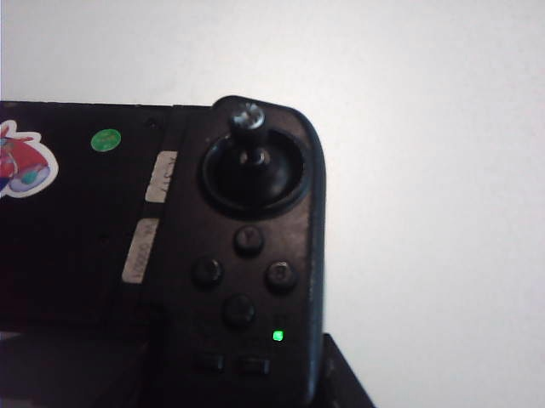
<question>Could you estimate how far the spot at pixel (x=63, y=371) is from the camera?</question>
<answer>About 0.097 meters.</answer>
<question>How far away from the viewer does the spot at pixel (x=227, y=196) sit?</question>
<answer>About 0.098 meters.</answer>
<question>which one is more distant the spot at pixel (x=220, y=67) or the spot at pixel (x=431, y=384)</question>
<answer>The spot at pixel (x=220, y=67).</answer>
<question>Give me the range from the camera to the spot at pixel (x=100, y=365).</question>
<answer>About 0.095 meters.</answer>
